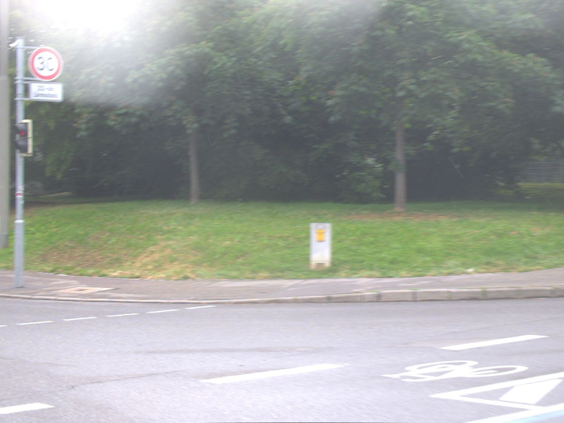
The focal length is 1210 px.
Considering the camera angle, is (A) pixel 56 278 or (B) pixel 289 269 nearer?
(B) pixel 289 269

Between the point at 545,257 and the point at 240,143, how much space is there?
507 inches

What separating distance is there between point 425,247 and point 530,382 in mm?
12642

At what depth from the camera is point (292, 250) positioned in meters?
23.1

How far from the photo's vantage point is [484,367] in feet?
36.1

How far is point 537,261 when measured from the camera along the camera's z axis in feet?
71.9

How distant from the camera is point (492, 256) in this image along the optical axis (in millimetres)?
21988

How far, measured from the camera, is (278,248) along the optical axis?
915 inches

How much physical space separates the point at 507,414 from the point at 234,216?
19.5 m

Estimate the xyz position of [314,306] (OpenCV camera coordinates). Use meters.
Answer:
(0.48, 1.40, 17.93)

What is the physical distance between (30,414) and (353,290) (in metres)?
10.4

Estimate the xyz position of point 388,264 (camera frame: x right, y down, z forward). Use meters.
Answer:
(1.93, 0.95, 21.77)

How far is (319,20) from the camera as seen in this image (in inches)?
1010

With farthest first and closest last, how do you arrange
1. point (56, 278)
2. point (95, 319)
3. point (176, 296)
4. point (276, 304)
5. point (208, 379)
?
point (56, 278) > point (176, 296) > point (276, 304) > point (95, 319) > point (208, 379)

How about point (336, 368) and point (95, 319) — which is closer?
point (336, 368)

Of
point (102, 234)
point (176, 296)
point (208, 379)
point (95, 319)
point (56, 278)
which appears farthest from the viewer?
point (102, 234)

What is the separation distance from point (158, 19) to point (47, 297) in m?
12.7

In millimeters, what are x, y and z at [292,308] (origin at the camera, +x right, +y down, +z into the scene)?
(146, 1415, 17750)

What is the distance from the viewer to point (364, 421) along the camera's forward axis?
8.32 meters

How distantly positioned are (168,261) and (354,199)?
998 centimetres

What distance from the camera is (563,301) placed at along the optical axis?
702 inches

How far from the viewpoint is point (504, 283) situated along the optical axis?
19.2 m

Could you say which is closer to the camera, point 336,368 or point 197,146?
point 336,368
